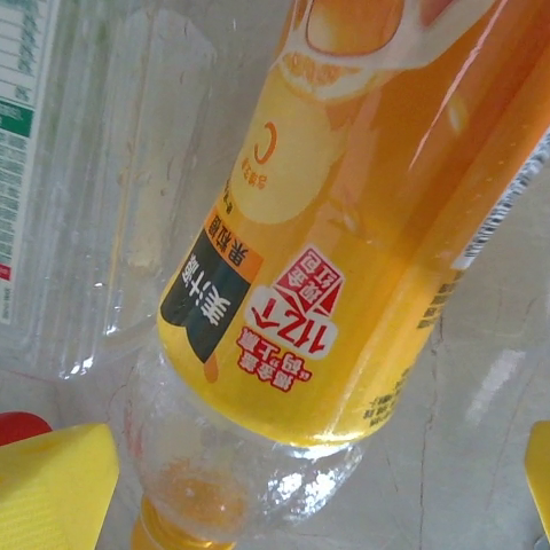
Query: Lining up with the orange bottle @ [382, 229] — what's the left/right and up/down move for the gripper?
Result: 0 inches to the right, then 2 inches up
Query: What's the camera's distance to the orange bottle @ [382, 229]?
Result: ~3 inches
